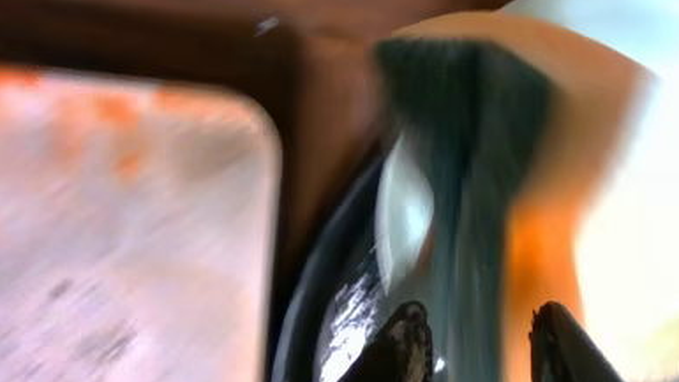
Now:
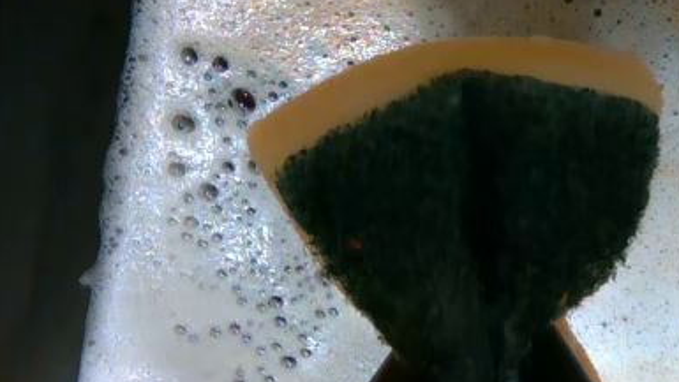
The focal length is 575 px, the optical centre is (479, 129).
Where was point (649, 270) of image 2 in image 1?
[185, 329]
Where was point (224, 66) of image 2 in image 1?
out of view
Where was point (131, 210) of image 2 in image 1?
out of view
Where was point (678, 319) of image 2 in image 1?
[216, 357]
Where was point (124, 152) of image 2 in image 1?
out of view
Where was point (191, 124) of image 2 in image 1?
out of view
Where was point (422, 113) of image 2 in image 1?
moved
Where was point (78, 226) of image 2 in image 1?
out of view
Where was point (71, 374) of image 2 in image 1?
out of view
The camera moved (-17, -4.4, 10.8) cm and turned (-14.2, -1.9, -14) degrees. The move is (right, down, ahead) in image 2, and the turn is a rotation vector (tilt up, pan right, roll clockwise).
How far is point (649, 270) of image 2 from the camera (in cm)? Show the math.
In image 1: (185, 329)
Lens distortion: small
With the camera's turn undone = (185, 329) rotated by (14.2, 1.9, 14) degrees = (198, 109)
Disparity in x = 198 - 649 = -451 px
Pixels from centre = 198 - 479 = -281 px
Depth = (focal length * move right - pixels from centre * move ahead) / disparity = (575 * (-17) - (-281) * 10.8) / (-451) = (-9775 - (-3034.8)) / (-451) = -6740.2 / (-451) = 14.9 cm
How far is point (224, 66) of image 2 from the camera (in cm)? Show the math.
In image 1: out of view, so can't triangulate
Depth ~ 12.8 cm
